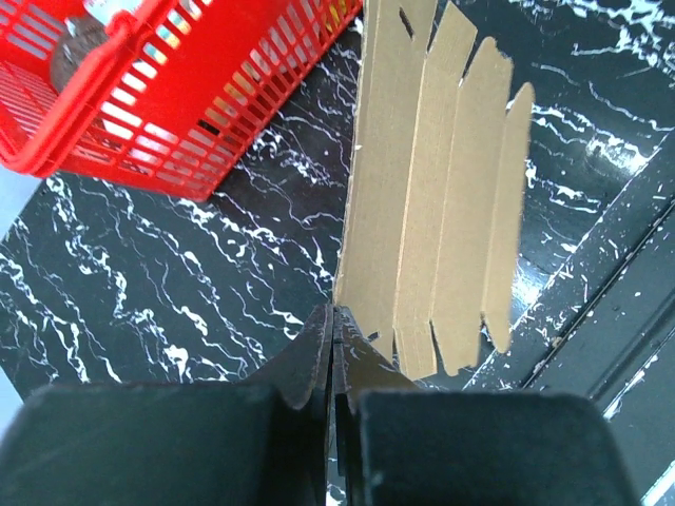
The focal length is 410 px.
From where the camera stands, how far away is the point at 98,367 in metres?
0.574

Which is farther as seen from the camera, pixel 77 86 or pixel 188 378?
pixel 188 378

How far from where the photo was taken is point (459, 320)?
1.207 ft

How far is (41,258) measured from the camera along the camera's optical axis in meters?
0.648

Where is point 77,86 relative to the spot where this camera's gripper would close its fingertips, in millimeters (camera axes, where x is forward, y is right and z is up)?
(162, -198, 149)

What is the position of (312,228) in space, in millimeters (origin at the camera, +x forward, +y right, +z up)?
(496, -32, 34)

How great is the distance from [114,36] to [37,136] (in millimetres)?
99

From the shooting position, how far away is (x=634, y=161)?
0.392m

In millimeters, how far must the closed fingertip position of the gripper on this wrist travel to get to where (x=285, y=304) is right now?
351

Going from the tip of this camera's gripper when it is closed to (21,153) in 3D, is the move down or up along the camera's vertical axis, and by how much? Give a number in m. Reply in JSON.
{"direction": "up", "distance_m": 0.102}

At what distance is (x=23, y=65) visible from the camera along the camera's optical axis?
0.516 m

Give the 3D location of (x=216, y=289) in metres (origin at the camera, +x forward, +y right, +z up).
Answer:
(0.529, -0.157, -0.042)

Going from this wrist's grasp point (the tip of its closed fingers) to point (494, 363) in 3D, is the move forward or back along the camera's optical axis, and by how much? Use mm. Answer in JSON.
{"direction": "forward", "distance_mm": 259}

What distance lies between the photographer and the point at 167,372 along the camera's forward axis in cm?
53.4

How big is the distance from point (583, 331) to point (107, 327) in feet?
1.951

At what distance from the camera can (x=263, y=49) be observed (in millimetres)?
438

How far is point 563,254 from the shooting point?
0.400m

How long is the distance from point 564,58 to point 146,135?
436 mm

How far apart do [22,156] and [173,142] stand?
13.9 centimetres

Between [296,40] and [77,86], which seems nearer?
[77,86]

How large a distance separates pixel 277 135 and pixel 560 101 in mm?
329

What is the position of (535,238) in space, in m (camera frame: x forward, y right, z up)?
(0.411, 0.197, 0.018)

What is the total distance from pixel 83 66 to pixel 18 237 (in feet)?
1.670

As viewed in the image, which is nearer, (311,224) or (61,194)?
(311,224)

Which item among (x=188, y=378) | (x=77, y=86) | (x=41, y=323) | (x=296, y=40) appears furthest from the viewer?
(x=41, y=323)

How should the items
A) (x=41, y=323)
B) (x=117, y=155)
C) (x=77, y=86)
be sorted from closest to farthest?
(x=77, y=86), (x=117, y=155), (x=41, y=323)

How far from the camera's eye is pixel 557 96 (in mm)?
425
